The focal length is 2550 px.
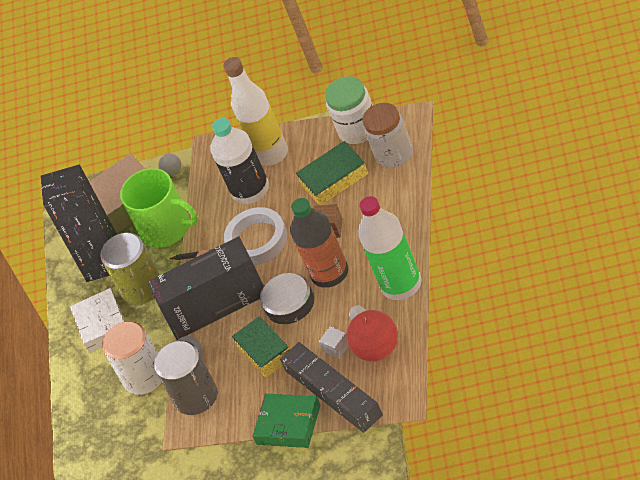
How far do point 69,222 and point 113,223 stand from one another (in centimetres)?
16.2

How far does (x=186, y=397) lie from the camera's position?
13.232 feet

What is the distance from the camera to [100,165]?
225.14 inches

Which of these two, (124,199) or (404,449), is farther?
(124,199)

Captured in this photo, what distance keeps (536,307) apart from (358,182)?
3.158 ft

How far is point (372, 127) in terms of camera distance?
13.838 feet

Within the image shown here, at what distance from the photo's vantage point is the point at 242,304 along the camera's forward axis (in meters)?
4.180

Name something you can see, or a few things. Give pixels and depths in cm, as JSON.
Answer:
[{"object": "box", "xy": [207, 288], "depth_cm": 412.3}, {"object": "can", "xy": [287, 298], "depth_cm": 412.7}]

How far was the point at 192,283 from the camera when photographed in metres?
4.116

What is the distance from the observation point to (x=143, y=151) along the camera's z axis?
5.709 metres

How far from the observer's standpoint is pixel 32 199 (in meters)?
5.710

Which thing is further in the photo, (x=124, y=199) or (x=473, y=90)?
(x=473, y=90)

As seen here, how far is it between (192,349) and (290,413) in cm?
18.5

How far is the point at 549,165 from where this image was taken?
17.602 ft

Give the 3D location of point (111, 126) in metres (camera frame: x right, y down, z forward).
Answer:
(-0.473, -0.258, 5.785)

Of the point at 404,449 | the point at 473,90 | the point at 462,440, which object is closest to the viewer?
the point at 404,449

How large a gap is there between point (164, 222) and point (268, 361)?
355mm

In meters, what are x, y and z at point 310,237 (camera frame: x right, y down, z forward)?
(-0.015, -0.004, 4.068)
